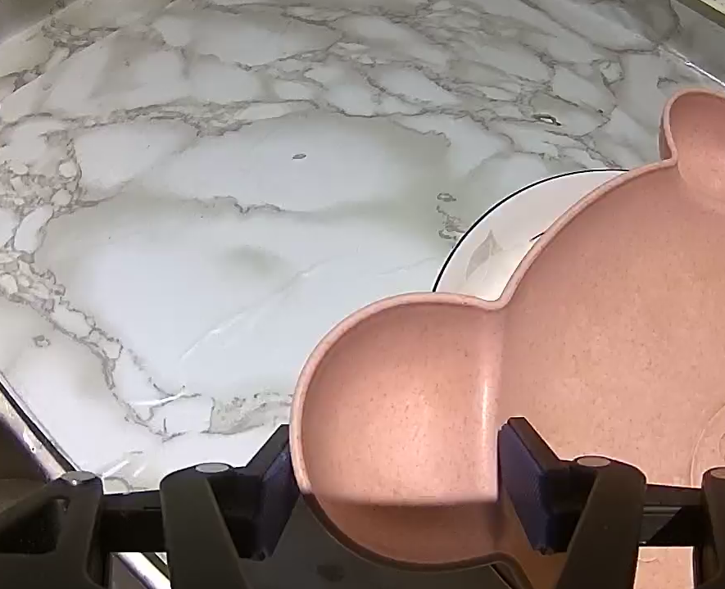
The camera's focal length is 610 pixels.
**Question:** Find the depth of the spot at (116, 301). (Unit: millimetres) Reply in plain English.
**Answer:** It's roughly 238 millimetres from the lens.

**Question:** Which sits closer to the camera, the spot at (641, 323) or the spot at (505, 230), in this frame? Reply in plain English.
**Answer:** The spot at (641, 323), by the look of it.

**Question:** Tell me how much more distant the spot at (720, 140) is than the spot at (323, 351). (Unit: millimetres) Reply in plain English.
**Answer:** About 69 millimetres.

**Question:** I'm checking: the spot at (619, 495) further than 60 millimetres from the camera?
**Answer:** yes

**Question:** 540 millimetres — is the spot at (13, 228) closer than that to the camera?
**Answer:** yes

